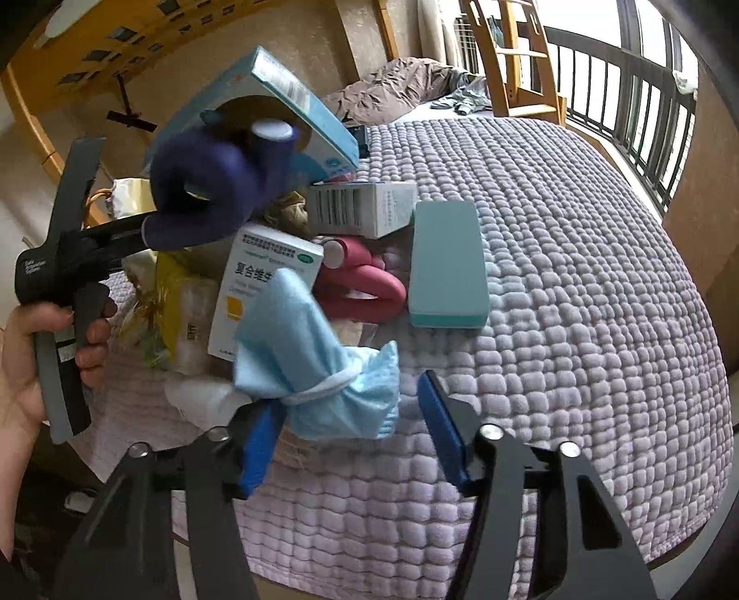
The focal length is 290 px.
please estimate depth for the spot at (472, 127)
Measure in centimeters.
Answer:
About 27.3cm
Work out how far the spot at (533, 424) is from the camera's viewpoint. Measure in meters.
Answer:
About 0.108m
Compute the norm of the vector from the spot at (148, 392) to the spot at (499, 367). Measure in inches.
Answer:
About 9.5in
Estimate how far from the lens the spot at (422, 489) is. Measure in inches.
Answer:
About 4.2in
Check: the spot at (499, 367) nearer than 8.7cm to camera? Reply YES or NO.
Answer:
NO
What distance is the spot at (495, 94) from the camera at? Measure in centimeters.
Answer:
About 76.1cm
